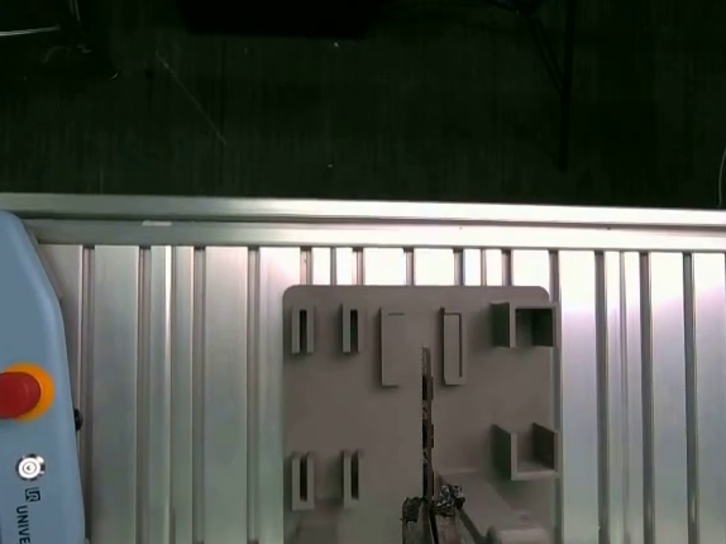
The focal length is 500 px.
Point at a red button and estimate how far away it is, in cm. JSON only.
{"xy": [17, 391], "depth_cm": 30.6}
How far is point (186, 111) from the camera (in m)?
1.14
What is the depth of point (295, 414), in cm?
37.2
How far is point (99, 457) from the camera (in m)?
0.36
